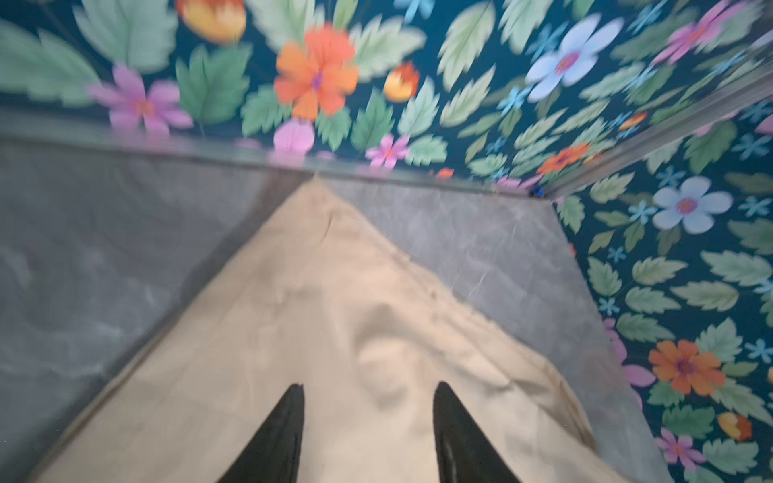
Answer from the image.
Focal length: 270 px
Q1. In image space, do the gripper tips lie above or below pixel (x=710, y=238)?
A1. below

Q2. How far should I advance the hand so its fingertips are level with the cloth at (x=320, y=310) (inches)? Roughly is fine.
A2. 5 in

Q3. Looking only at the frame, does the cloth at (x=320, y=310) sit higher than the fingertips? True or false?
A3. true

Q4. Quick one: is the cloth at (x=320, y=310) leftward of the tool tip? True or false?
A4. true

